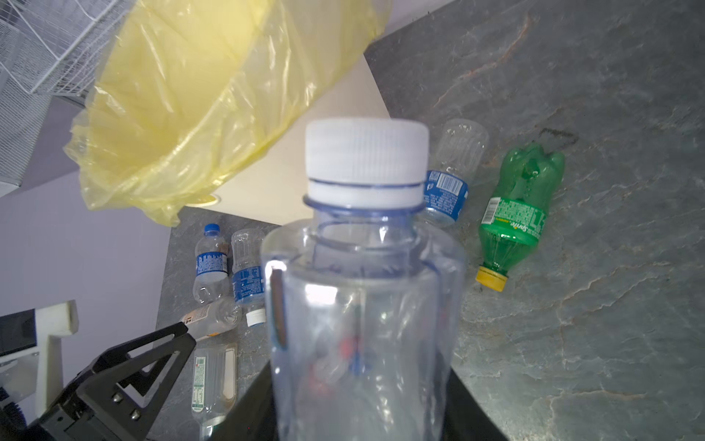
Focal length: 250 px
1. Towing the white cap @ (365, 155) and the green plastic bottle @ (532, 170) away from the lens together, is the white cap @ (365, 155) the trailing one?
yes
2. Making a two-panel strip of the green plastic bottle @ (532, 170) and the white cap @ (365, 155) arranged as they are in the photo, which panel goes on the left, the green plastic bottle @ (532, 170) or the white cap @ (365, 155)?
the white cap
3. From the camera's view, the green plastic bottle @ (532, 170) is not on which side of the white cap @ (365, 155): left or right?
left
4. To stretch a string straight from the camera to one object, which needs the longer string, the green plastic bottle @ (532, 170) or the white cap @ (365, 155)?
the green plastic bottle
